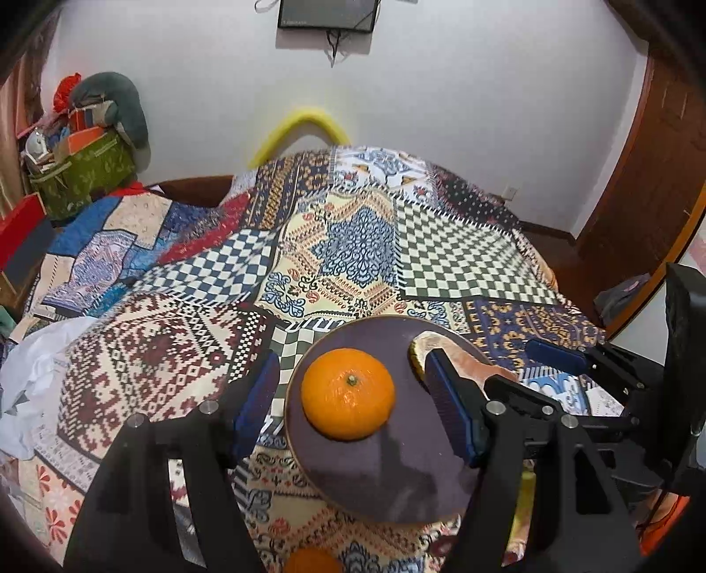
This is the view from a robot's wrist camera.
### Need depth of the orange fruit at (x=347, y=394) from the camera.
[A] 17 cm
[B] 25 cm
[A]

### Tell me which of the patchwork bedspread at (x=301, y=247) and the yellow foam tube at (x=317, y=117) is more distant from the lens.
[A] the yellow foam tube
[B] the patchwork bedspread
[A]

